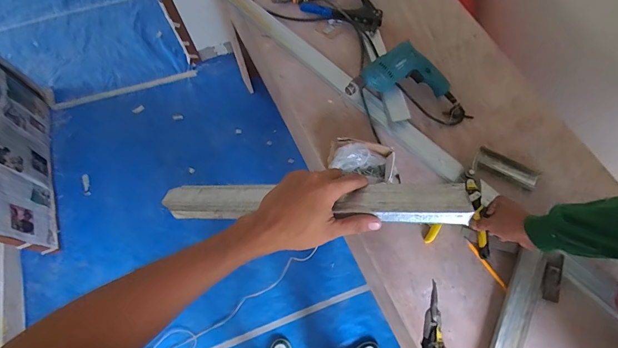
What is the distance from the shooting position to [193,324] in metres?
1.398

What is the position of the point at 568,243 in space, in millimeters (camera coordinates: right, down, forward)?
(428, 115, 572)

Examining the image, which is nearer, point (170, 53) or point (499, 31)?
point (499, 31)

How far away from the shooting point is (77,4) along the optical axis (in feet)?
6.672

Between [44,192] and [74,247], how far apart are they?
0.281 m

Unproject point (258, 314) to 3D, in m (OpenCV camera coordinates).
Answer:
(-0.203, 0.561, 1.387)

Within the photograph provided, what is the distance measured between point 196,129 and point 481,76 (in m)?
1.386

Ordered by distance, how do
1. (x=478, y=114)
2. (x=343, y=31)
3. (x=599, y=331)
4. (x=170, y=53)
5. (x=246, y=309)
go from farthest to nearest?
(x=170, y=53), (x=246, y=309), (x=343, y=31), (x=478, y=114), (x=599, y=331)

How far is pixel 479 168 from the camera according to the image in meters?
0.855

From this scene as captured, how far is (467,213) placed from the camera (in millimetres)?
382

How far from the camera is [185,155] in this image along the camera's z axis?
5.900ft

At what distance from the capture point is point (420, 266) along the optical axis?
760 mm

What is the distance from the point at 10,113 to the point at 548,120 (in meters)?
2.048

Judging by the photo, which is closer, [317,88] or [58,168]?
[317,88]

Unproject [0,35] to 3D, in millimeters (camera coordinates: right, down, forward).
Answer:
(-1748, -786, 1967)

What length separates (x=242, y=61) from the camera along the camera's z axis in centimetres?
165.8

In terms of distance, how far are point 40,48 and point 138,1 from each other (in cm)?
59.6

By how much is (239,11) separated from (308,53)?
32.4cm

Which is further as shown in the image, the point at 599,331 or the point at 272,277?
the point at 272,277

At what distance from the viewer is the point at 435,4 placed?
105.3 centimetres

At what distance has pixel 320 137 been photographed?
2.885 feet

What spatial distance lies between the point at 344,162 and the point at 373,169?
89 millimetres

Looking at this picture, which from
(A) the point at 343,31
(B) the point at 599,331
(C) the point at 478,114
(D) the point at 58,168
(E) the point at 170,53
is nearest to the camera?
(B) the point at 599,331
